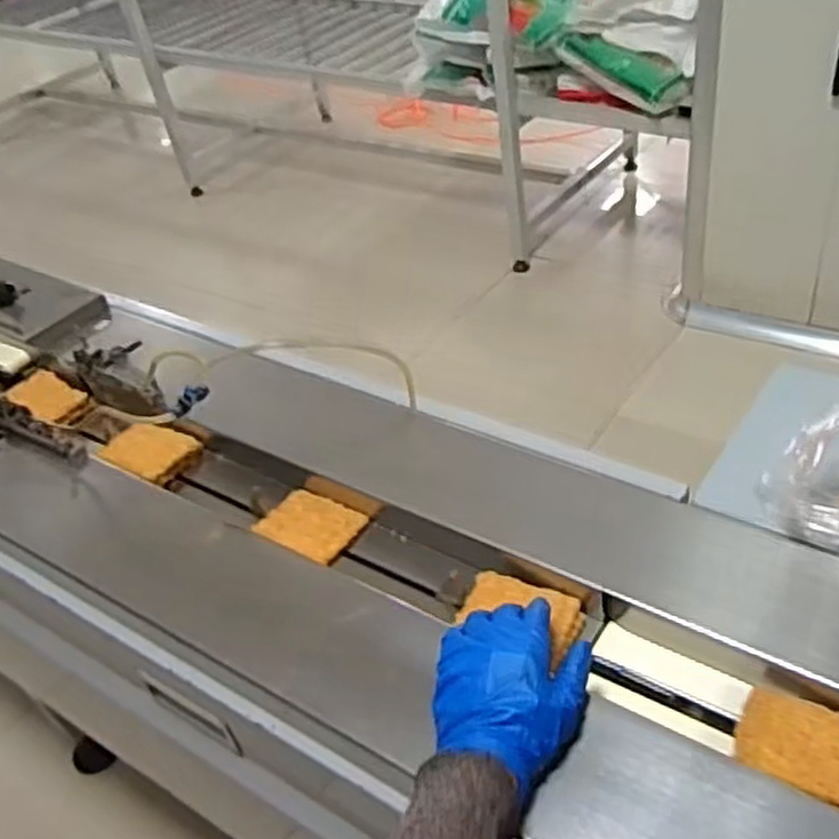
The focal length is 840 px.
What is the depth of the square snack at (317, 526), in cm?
80.4
